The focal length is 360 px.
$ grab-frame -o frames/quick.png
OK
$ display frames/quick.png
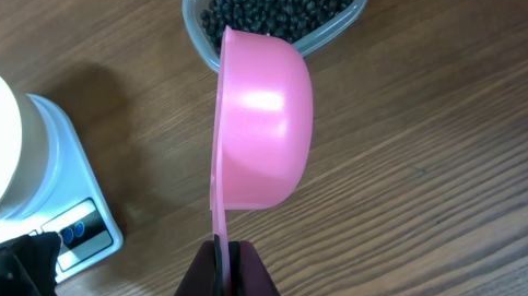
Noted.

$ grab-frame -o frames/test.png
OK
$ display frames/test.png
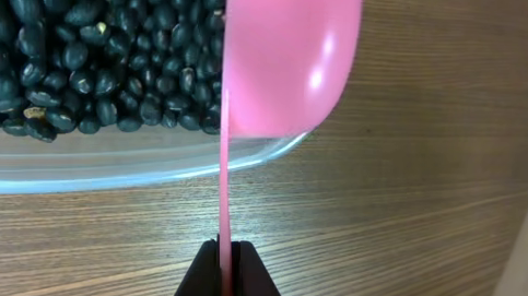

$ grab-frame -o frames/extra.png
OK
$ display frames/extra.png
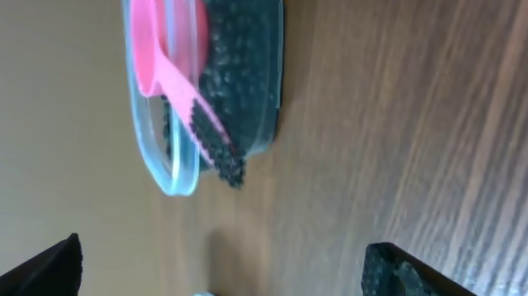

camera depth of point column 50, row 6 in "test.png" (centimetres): 10.7
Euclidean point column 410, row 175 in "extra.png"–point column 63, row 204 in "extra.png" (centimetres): 56.4
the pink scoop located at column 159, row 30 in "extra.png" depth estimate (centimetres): 17.0
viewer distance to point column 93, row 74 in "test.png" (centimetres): 12.3
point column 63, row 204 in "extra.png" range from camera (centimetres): 55.5
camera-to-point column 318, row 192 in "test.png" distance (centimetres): 27.4
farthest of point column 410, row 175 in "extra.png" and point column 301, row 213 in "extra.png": point column 301, row 213 in "extra.png"
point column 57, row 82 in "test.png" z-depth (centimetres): 11.4
